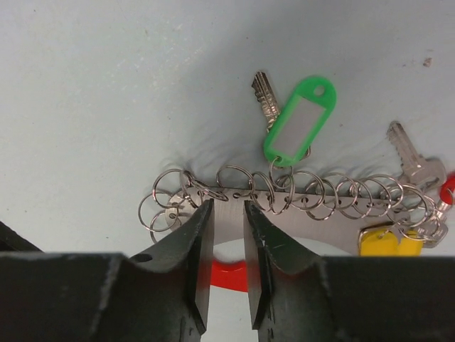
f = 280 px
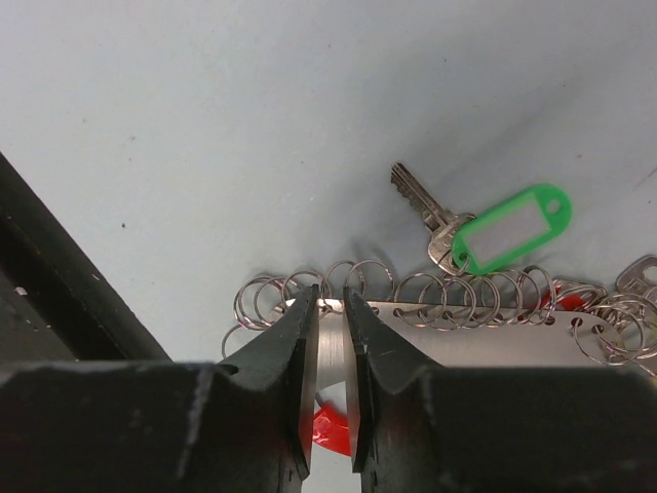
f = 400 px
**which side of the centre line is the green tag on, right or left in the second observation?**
Right.

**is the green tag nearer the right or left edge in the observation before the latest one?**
Right.

